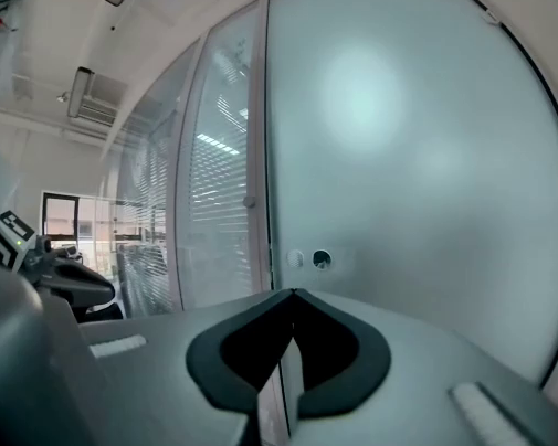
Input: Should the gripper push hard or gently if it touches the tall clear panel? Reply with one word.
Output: Gently
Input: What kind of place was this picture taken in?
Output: It was taken indoors, in a room with white walls and a high ceiling.
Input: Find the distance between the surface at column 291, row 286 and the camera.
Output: 394 millimeters.
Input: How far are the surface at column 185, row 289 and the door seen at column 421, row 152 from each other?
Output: 820 millimeters.
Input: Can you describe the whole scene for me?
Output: A black gripper points over a smooth grey surface towards a tall, pale, frosted-looking panel and a clear panel with a frame. Further back on the left are a window, white walls and a high white ceiling. Part of some dark equipment with a black and white marker shows at the left edge.
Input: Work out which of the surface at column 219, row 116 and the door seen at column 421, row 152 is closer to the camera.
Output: The door seen at column 421, row 152.
